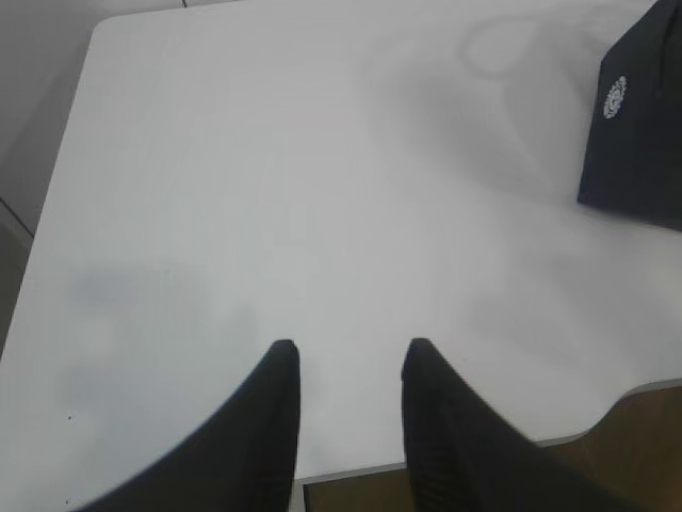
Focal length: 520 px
| lateral correction for the bag at (x=614, y=171) | right |
| forward reach from fingertips to the bag at (x=614, y=171) (millimetres) | 301 |
